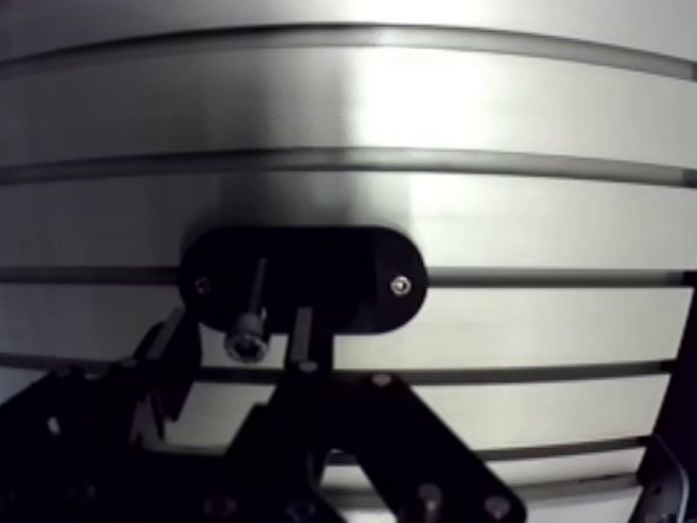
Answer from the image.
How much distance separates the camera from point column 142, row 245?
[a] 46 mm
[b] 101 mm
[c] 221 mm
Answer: c
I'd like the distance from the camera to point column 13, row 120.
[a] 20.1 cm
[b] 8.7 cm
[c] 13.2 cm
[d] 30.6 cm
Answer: a
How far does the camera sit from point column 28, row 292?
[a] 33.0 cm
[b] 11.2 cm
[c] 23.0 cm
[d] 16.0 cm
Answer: c
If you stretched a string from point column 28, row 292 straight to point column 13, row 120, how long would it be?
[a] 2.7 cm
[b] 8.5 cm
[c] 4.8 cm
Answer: b
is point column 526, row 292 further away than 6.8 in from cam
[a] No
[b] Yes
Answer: b
